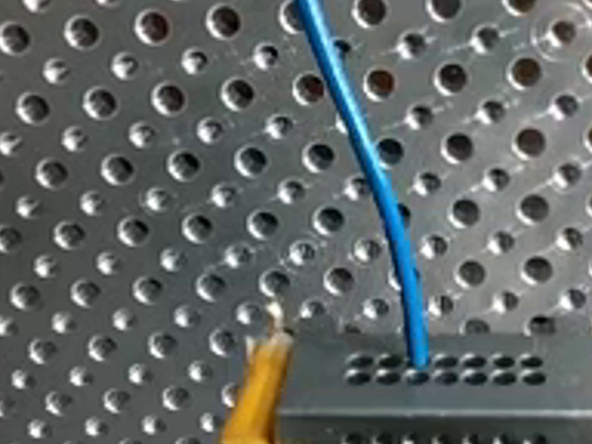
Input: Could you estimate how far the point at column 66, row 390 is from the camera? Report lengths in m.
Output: 0.321 meters.
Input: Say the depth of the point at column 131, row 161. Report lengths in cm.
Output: 28.1 centimeters.
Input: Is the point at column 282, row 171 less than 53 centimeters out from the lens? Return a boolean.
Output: True
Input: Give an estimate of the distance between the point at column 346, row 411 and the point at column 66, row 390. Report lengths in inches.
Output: 8.6 inches.
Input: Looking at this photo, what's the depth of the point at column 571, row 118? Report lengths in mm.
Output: 247 millimeters.
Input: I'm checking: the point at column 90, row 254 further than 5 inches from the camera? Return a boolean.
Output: True
